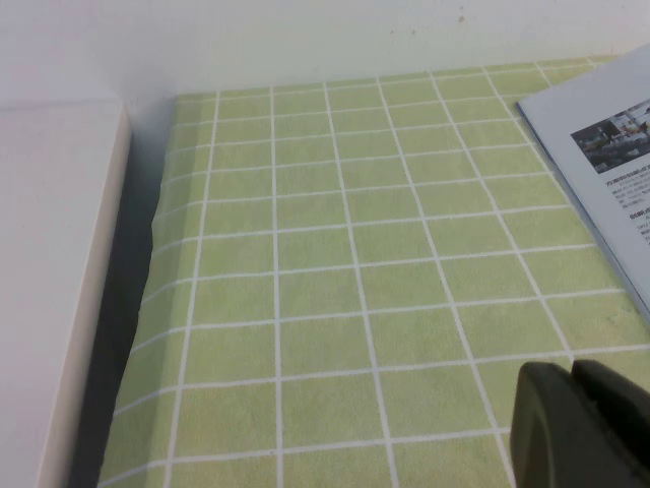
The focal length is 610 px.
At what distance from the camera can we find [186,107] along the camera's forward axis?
1.901 ft

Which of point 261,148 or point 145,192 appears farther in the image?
point 145,192

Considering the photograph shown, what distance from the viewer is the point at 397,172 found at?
0.48 meters

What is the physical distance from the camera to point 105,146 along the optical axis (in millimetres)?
537

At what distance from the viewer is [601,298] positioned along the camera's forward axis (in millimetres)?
361

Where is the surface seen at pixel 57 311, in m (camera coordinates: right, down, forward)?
(-0.165, 0.037, 0.387)

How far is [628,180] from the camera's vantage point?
1.471 feet

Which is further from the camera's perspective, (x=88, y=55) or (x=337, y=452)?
(x=88, y=55)

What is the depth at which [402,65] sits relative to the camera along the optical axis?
0.60 m

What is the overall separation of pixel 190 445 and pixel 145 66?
1.309ft

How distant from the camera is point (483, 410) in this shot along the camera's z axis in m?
0.31

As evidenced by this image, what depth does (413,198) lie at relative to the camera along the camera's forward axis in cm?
44.9

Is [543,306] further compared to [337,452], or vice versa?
[543,306]

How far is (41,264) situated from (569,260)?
13.69 inches

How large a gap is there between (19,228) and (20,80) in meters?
0.20

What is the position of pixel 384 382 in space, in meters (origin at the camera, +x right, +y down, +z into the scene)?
(0.033, 0.069, 0.323)

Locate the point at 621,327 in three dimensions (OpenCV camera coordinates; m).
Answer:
(0.166, 0.042, 0.343)

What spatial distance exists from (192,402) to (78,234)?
0.19m

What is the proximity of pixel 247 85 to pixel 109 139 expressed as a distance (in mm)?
143

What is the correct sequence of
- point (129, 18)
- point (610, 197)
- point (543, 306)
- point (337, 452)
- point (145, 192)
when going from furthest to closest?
point (145, 192) → point (129, 18) → point (610, 197) → point (543, 306) → point (337, 452)

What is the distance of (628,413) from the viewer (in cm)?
9.0

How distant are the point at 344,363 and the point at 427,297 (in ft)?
0.23

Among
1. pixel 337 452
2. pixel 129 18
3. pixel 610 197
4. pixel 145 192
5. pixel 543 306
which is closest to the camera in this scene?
pixel 337 452
